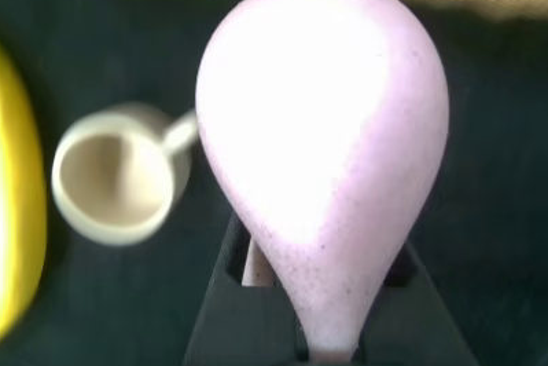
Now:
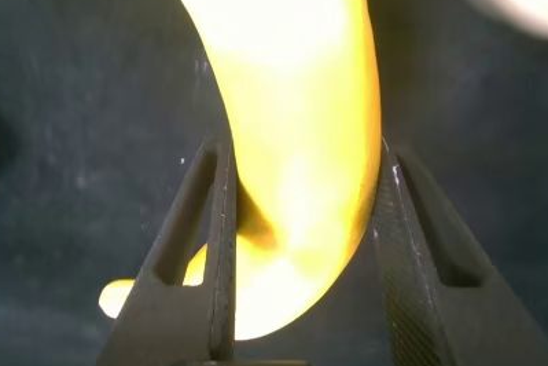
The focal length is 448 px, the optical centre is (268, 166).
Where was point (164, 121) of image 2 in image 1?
out of view
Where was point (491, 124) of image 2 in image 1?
[136, 274]
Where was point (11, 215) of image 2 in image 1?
out of view
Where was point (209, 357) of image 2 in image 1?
on the gripper
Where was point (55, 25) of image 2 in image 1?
out of view
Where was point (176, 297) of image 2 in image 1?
on the gripper
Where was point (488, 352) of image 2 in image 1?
on the gripper
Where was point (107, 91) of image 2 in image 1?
out of view
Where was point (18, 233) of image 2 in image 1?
out of view
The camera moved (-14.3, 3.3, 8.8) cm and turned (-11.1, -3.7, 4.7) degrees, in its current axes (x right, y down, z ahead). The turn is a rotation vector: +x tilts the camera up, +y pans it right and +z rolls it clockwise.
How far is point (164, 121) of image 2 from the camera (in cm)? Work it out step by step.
Match in image 1: out of view, so can't triangulate
Depth by eye ≈ 18.4 cm
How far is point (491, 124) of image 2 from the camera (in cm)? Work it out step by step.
Match in image 1: (136, 274)
Lens distortion: small
Without the rotation = (136, 274) rotated by (11.1, 3.7, -4.7) degrees = (176, 193)
Parallax in x = 176 - 491 = -315 px
Pixels from centre = 176 - 268 = -92 px
Depth = (focal length × move right - pixels from centre × move ahead) / parallax = (448 × (-14.3) - (-92) × 8.8) / (-315) = (-6406.4 - (-809.6)) / (-315) = -5596.8 / (-315) = 17.8 cm
